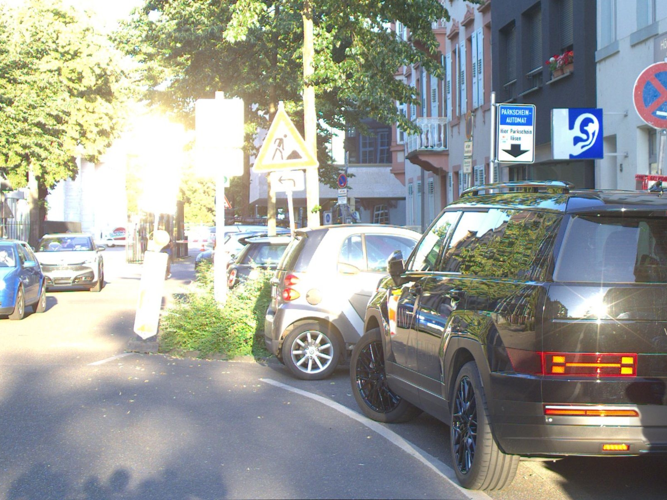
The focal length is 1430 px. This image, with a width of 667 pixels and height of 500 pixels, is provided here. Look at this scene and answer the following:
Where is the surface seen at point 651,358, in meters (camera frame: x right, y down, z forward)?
(1.61, 0.55, 7.24)

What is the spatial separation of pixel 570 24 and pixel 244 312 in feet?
39.7

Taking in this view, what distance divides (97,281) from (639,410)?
104ft

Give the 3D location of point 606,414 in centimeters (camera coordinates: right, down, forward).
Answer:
(137, 82, 714)

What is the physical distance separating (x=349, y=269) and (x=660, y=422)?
7126 millimetres

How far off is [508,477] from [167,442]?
2.91 metres

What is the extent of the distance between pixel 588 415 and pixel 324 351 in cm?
703

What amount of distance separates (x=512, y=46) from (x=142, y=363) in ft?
59.5

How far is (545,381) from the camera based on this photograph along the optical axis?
7170 millimetres

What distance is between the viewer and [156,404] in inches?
476

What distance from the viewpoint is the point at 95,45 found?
69.7 meters

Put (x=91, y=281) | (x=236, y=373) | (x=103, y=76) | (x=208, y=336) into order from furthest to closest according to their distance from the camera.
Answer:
1. (x=103, y=76)
2. (x=91, y=281)
3. (x=208, y=336)
4. (x=236, y=373)

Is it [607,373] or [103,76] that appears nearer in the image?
[607,373]

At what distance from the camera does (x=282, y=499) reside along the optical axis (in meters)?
7.93

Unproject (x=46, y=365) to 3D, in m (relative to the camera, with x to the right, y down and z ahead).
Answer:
(-3.20, 1.28, 15.93)

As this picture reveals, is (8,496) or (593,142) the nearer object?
(8,496)

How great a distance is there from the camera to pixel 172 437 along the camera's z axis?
400 inches

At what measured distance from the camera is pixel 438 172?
45585mm

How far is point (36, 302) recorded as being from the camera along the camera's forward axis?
2518cm

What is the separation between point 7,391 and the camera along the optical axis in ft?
42.7

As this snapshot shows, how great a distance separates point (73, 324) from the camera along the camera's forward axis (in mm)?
23436

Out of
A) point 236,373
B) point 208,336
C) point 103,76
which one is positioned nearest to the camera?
point 236,373

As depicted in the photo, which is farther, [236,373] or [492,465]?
[236,373]
